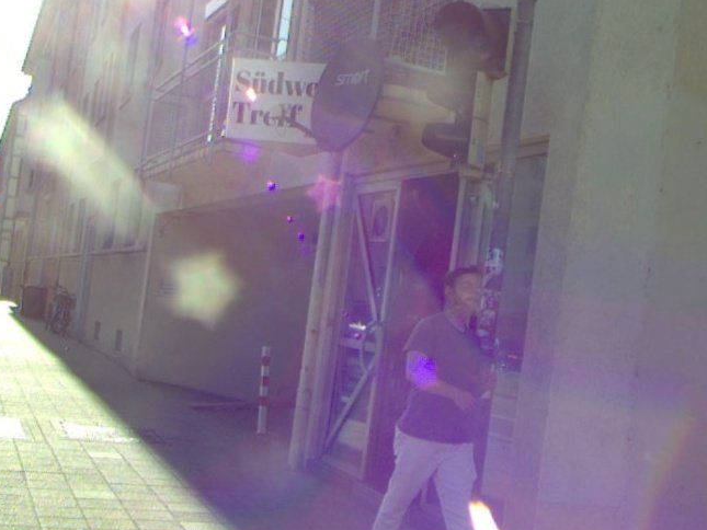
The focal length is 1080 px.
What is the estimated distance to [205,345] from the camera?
1768cm

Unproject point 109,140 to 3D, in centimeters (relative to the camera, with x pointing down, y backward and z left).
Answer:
(-272, -2443, 555)

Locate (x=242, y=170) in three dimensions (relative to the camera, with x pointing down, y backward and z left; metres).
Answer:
(-1.09, -12.92, 1.34)

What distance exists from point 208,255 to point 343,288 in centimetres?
826

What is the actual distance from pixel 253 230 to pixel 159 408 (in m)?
5.01

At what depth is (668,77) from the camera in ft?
22.0

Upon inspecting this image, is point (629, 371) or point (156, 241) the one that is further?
point (156, 241)

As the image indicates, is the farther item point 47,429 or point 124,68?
point 124,68

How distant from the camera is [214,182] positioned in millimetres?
14213

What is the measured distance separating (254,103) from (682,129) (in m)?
3.29

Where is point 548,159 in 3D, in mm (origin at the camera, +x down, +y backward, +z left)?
(-624, -6729, -1196)

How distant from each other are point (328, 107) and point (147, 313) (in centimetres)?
1016

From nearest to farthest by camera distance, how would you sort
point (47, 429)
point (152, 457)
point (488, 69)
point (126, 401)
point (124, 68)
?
1. point (488, 69)
2. point (152, 457)
3. point (47, 429)
4. point (126, 401)
5. point (124, 68)

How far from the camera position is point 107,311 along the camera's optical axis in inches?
842

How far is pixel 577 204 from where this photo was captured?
6473mm

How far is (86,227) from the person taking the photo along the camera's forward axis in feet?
89.5

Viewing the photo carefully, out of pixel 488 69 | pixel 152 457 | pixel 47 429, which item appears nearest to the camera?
pixel 488 69

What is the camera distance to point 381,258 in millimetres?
10008

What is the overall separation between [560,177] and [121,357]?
13.7 meters

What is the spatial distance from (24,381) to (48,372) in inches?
71.5

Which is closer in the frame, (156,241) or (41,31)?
(156,241)

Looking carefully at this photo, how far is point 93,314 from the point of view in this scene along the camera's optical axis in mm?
23578

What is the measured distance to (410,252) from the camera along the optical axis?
33.3 ft
